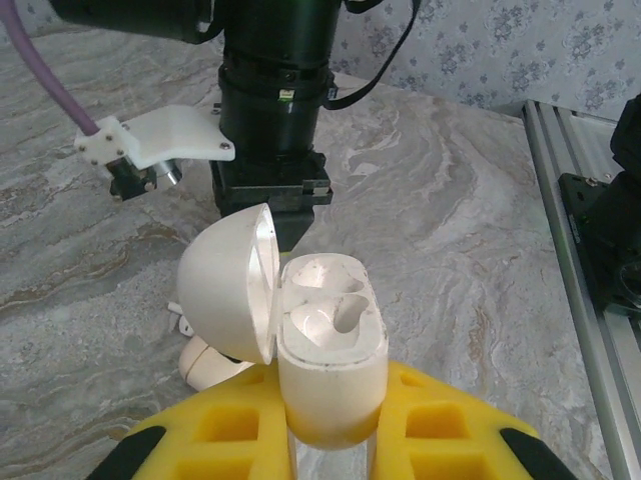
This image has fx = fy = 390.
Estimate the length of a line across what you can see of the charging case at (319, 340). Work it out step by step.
Physical size ~ 4.5 cm
Opposite edges: (208, 228), (381, 402)
Size in the image = sqrt((381 - 208)**2 + (402 - 228)**2) = 245 px
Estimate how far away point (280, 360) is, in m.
0.067
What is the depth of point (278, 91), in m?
0.200
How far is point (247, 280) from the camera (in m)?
0.063
